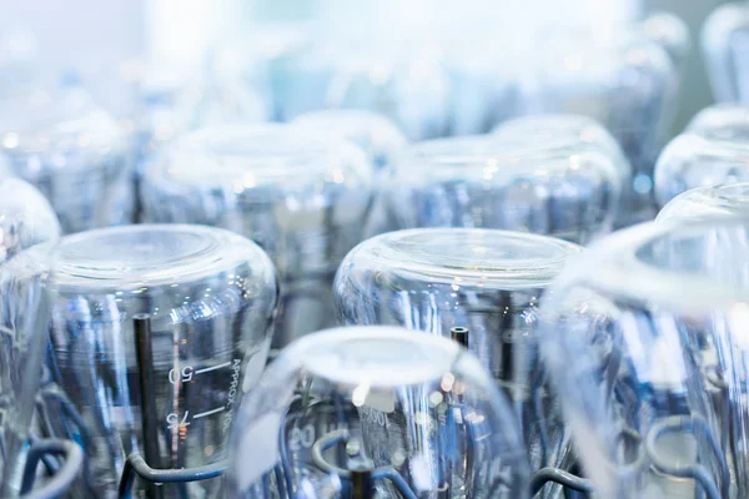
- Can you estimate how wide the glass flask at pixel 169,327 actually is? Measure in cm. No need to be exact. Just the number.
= 7
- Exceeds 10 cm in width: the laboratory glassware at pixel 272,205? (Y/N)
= N.
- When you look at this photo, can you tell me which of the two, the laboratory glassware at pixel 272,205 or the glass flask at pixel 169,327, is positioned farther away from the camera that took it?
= laboratory glassware
